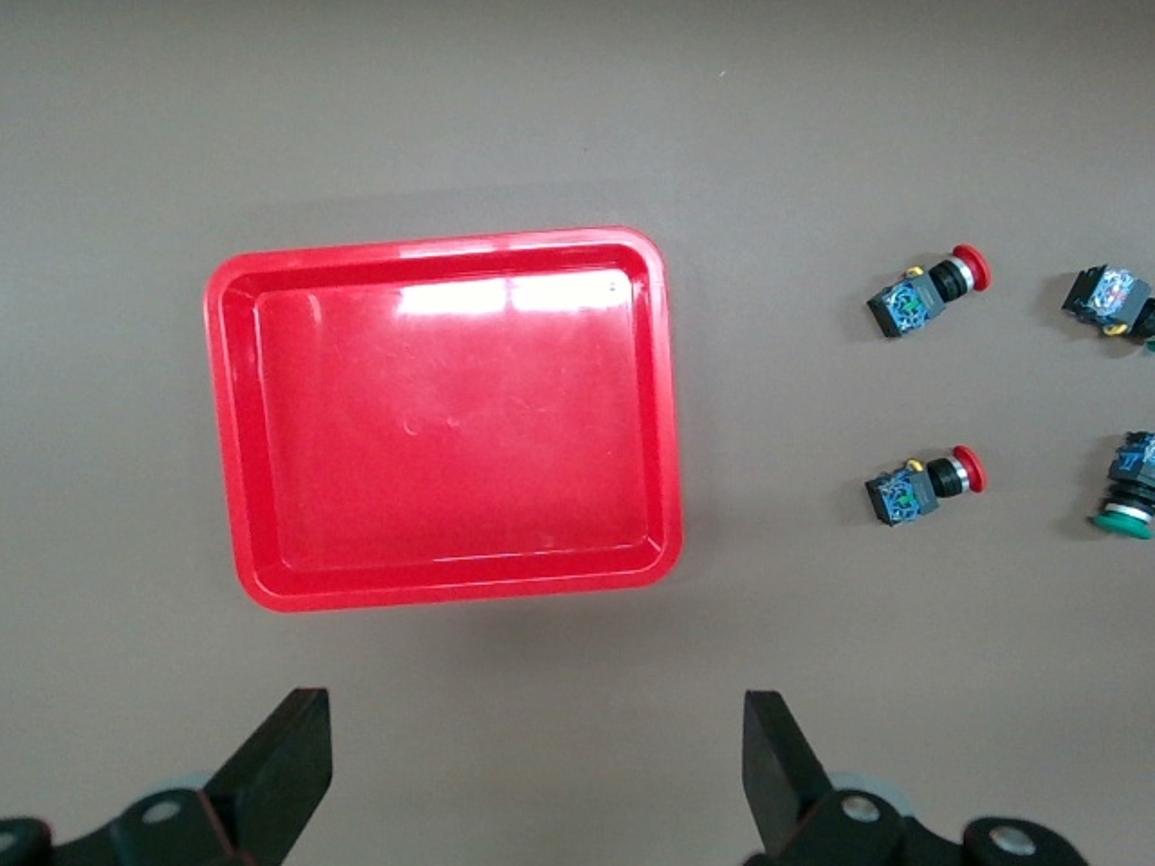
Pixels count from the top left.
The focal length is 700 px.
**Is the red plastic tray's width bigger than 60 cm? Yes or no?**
no

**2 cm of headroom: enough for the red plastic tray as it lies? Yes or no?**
no

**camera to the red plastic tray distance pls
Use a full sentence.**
The photo places the red plastic tray at a depth of 54 cm.

